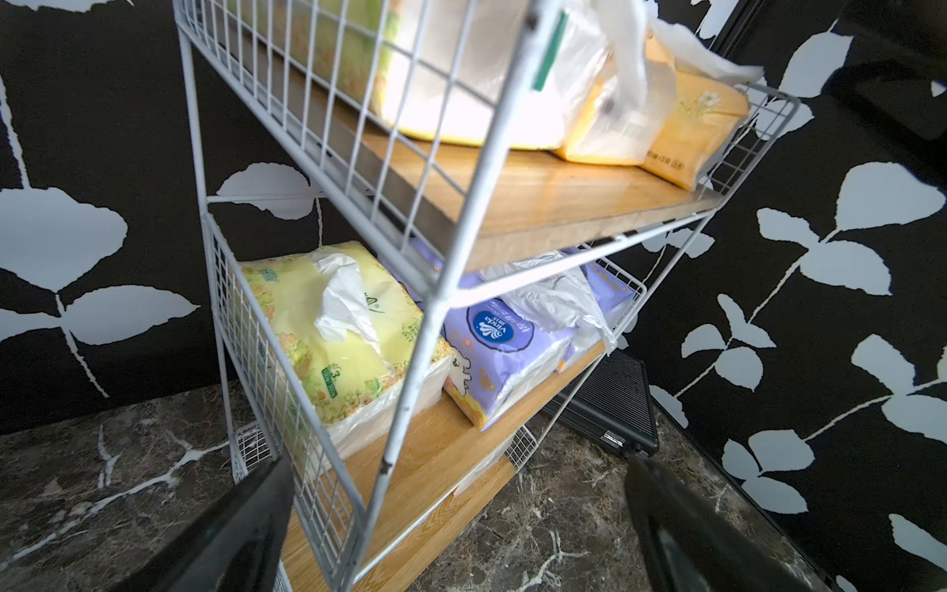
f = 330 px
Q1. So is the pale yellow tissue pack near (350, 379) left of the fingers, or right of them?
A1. left

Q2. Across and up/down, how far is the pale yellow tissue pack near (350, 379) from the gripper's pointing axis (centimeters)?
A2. 5.7 to the left and 2.5 down

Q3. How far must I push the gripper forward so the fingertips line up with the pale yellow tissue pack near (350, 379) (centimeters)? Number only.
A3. 6.7

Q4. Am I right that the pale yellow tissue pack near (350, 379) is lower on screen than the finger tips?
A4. no

